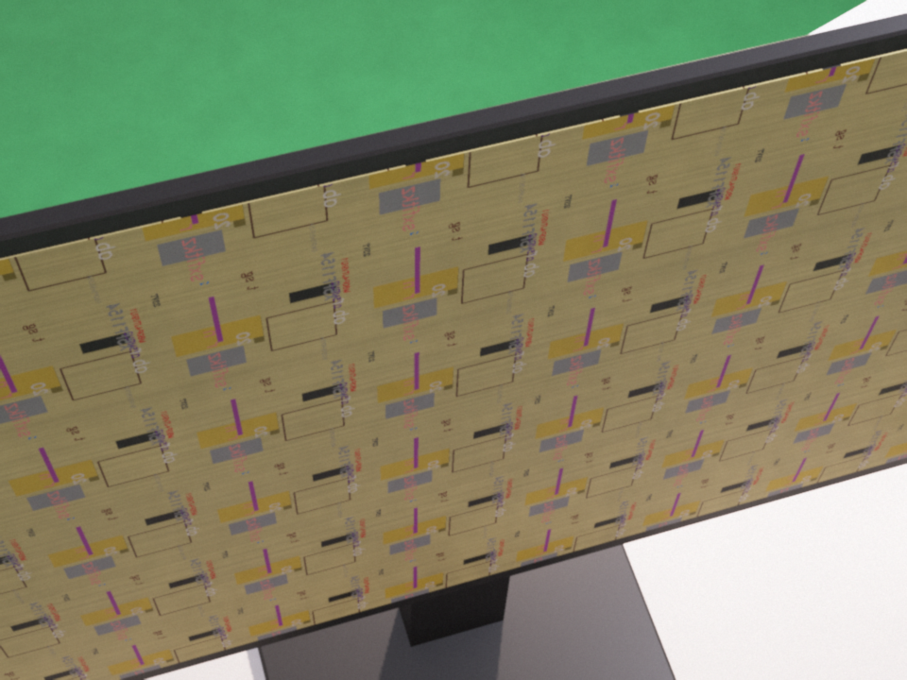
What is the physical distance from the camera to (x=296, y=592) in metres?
0.705

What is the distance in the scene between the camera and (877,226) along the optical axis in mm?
571

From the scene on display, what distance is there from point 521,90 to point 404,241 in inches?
66.81

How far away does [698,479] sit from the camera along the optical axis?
737 millimetres

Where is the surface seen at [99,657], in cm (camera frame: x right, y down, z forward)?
(-16.4, 14.7, 70.0)

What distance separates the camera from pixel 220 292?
18.75 inches

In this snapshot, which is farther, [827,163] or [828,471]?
[828,471]

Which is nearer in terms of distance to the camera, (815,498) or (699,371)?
(699,371)

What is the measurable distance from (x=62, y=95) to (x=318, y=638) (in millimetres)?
1447

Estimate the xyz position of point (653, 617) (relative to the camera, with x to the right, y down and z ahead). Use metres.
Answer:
(0.116, 0.160, 0.873)

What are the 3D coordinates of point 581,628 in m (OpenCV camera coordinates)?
(0.073, 0.164, 0.858)

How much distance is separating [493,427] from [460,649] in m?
0.270

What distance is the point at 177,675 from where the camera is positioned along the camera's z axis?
849mm

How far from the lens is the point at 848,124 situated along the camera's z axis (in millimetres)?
504

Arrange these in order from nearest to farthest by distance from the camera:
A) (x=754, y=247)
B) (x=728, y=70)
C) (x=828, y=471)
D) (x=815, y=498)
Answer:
1. (x=728, y=70)
2. (x=754, y=247)
3. (x=828, y=471)
4. (x=815, y=498)

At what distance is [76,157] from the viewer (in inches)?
81.33

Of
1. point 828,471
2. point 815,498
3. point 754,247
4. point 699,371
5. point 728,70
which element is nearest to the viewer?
point 728,70

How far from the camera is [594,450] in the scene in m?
0.670

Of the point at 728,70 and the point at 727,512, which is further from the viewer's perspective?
the point at 727,512

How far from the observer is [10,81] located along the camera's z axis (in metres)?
2.131

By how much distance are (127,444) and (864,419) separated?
374mm

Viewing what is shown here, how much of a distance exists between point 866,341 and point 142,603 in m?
0.337

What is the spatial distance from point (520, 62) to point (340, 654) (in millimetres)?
1453
